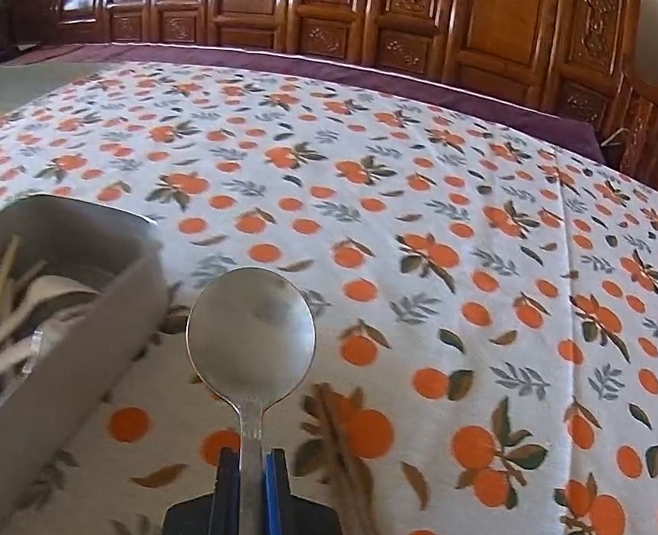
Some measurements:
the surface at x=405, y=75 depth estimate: 118.7cm
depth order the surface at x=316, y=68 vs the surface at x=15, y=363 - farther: The surface at x=316, y=68
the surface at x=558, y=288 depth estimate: 33.9cm
